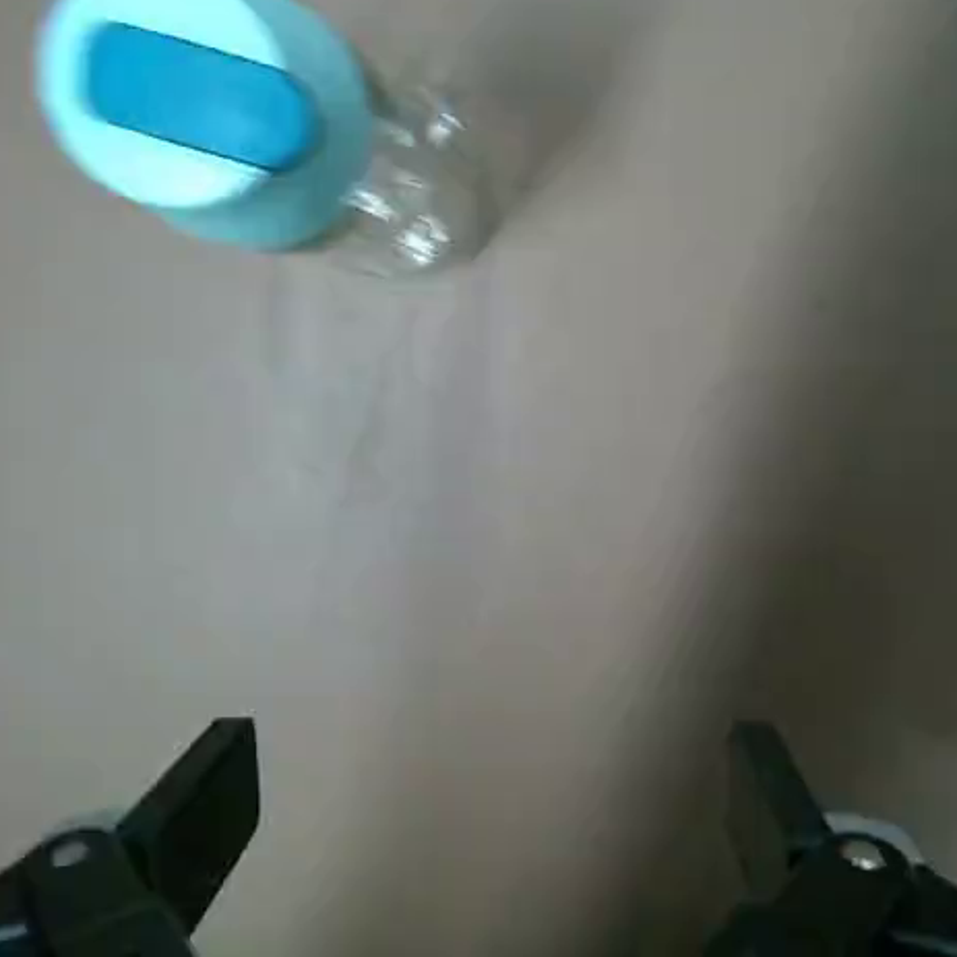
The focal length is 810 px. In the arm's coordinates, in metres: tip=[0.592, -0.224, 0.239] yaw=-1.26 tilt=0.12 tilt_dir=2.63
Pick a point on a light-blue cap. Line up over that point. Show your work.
Light-blue cap: pixel (187, 98)
Going straight down, the gripper lands at: (576, 474)
Error right in the picture ≈ -0.079 m
Error up in the picture ≈ 0.129 m
Picture right, in the arm's axes = (cos(yaw), sin(yaw)) = (cos(-1.26), sin(-1.26)) = (0.306, -0.952)
Picture up, in the arm's axes = (-sin(yaw), cos(yaw)) = (0.952, 0.306)
Move = error right × picture right + error up × picture up = -0.079 × (0.306, -0.952) + 0.129 × (0.952, 0.306) = (0.099, 0.115) m
Goal = tip + move = (0.592, -0.224) + (0.099, 0.115) = (0.691, -0.109) m
Distance to move = √(0.099² + 0.115²) = 0.152 m
Lined up already (within 0.02 m)? 0.152 ≥ 0.02, so no
